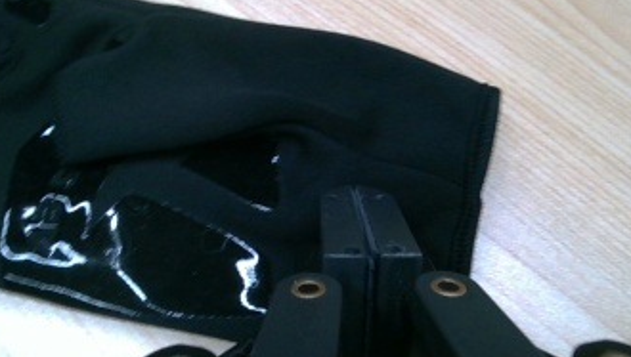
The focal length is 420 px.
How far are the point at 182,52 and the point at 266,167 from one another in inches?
1.76

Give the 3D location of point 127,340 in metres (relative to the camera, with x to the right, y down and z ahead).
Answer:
(-0.041, 0.036, 0.090)

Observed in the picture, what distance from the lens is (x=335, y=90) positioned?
0.390 feet

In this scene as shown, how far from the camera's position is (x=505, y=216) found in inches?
4.77

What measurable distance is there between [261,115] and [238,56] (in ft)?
0.080

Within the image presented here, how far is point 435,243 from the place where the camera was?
100 mm

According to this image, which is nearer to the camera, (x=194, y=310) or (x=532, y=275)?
(x=194, y=310)

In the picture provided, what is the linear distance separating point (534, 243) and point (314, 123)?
0.236 feet

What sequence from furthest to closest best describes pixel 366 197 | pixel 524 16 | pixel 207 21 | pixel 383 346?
pixel 524 16 → pixel 207 21 → pixel 366 197 → pixel 383 346

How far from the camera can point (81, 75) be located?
11.2cm

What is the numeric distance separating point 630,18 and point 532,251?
0.104m

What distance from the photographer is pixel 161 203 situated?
9.8cm

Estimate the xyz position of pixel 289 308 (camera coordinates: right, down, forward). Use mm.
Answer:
(-4, 20, 62)

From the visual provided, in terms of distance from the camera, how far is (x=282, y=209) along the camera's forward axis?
0.328 feet

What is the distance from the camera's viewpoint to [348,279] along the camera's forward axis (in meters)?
0.073

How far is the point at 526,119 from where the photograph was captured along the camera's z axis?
0.443ft

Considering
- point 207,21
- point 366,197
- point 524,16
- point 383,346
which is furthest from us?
point 524,16

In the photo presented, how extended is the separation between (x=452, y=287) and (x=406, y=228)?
16 millimetres

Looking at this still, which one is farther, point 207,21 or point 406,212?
point 207,21

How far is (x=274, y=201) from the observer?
10.1 cm

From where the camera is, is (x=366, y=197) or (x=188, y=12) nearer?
(x=366, y=197)

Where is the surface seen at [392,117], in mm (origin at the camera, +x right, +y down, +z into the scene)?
(22, -17, 116)

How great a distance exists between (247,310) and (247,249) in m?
0.014
